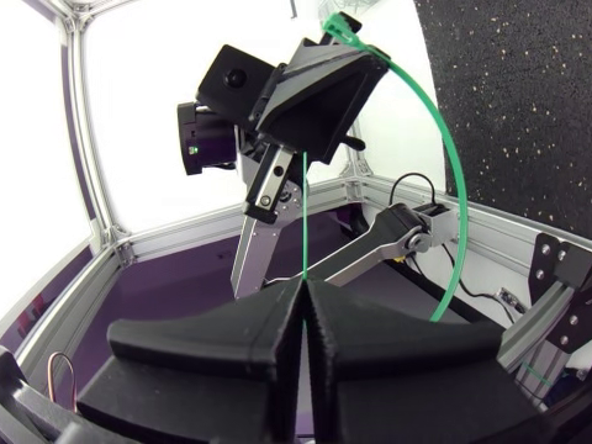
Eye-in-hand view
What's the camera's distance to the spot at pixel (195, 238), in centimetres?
72.9
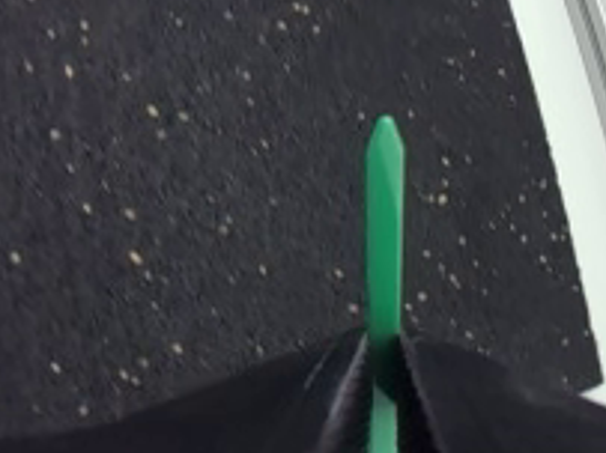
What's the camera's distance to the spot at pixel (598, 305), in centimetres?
52.3
